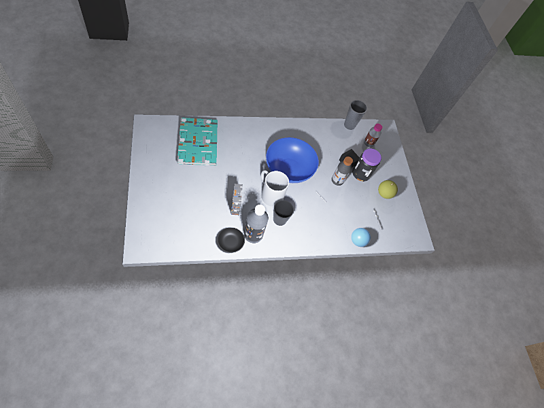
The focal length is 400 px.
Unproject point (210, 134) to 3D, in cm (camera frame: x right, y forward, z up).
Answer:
(-23.5, 153.0, 26.6)

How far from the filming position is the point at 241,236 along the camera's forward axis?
1.347 metres

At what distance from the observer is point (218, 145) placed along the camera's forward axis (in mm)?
1527

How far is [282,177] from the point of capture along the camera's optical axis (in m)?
1.398

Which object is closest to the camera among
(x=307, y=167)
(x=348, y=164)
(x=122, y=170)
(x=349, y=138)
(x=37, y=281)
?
(x=348, y=164)

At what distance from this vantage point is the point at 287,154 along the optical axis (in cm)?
154.7

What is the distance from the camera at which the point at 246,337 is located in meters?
2.049

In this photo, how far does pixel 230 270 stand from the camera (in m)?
2.206

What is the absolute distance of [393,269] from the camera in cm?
235.5

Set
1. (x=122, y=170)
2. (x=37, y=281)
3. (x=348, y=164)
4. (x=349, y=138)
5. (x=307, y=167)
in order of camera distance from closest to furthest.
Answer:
(x=348, y=164)
(x=307, y=167)
(x=349, y=138)
(x=37, y=281)
(x=122, y=170)

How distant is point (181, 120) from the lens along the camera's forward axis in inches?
60.72

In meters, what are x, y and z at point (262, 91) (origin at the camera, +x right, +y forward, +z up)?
(-0.071, 2.871, 0.805)

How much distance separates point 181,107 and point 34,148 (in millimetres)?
936

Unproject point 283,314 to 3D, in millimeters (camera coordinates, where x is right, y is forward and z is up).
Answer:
(63, 2134, -588)

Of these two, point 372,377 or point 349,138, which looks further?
point 372,377

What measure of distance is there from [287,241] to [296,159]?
0.343m

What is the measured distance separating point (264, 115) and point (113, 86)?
1030mm

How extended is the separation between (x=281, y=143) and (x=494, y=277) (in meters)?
1.727

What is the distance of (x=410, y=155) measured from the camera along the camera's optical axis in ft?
9.161

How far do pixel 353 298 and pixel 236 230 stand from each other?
3.736 ft

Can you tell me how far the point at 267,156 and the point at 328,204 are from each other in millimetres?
285

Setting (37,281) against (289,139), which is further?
(37,281)
